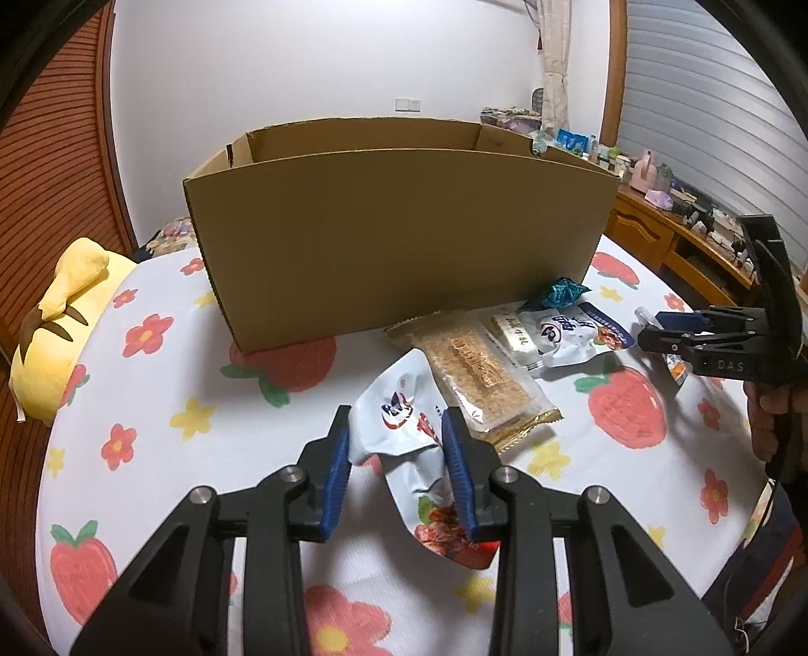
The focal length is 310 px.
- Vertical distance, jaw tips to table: 0.033 meters.
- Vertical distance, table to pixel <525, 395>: 0.018 meters.
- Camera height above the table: 0.148 meters.
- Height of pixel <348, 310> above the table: 0.022 meters.
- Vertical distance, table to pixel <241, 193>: 0.109 meters.
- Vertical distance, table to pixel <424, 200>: 0.093 meters.
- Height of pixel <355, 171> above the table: 0.111 meters.
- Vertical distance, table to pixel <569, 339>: 0.016 meters.
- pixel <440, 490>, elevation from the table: 0.044 meters.
